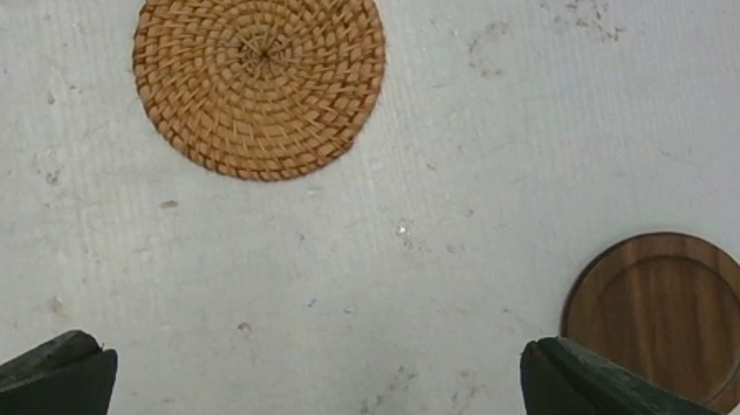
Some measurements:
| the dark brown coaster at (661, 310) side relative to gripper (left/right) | right |
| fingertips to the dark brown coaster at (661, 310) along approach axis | 10.4 centimetres |
